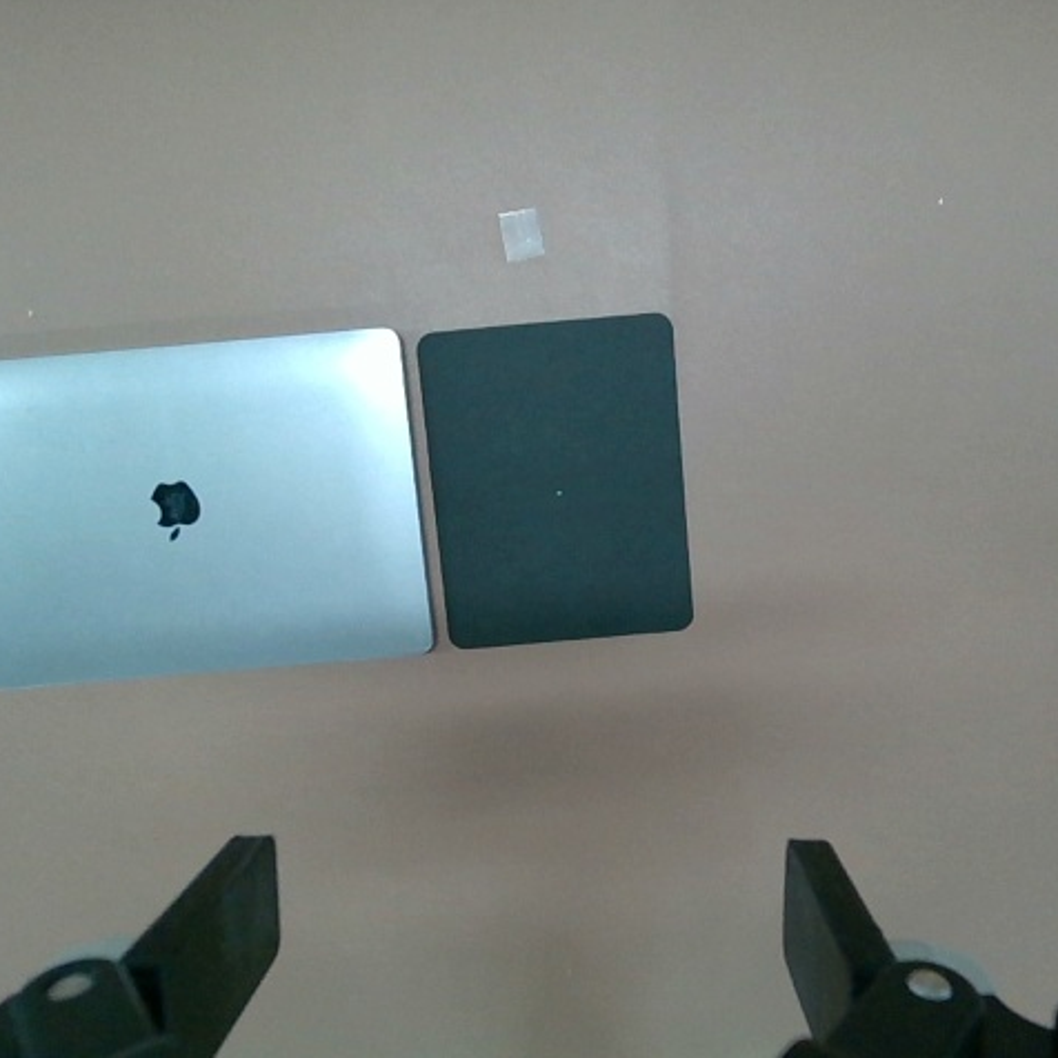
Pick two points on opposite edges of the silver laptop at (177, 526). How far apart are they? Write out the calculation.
Actual size ≈ 21.2 cm
Edge pixels: (163, 347), (190, 672)
Size in pixels = √((190 - 163)² + (672 - 347)²) = 326 px
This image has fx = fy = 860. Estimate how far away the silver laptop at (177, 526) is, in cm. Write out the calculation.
Distance = focal length · actual size / size in pixels = 860 · 21.2 / 326 = 55.9 cm
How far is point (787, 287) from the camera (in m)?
0.547
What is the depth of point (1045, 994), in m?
0.622
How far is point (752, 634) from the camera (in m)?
0.579
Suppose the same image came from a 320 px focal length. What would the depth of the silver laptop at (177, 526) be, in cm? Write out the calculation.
Distance = focal length · actual size / size in pixels = 320 · 21.2 / 326 = 20.8 cm
